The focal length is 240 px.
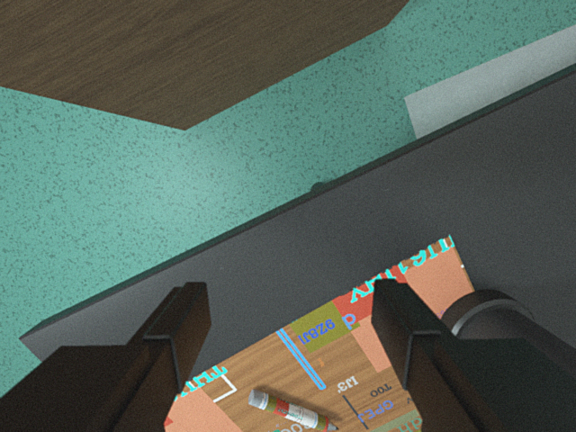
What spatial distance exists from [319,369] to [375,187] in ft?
0.664

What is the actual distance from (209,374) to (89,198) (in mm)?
1207

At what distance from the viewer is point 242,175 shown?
3.634ft

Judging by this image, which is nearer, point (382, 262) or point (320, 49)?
point (382, 262)

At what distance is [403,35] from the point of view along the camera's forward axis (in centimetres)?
99.6

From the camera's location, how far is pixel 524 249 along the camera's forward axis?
0.236 m

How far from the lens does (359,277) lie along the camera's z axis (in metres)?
0.233

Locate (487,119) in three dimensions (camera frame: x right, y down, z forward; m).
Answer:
(0.168, -0.082, 0.201)

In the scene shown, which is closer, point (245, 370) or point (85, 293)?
point (245, 370)

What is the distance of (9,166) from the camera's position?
1.040m

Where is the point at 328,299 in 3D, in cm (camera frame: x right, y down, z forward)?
(4.0, 8.3, 23.7)

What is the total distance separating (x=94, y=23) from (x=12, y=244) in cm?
138.5

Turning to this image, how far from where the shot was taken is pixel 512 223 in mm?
227

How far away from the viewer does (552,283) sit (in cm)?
24.8

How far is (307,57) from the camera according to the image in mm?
876

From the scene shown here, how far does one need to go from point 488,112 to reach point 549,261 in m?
0.168

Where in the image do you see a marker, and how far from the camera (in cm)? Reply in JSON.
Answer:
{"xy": [290, 410], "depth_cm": 25.7}

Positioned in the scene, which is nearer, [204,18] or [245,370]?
[245,370]
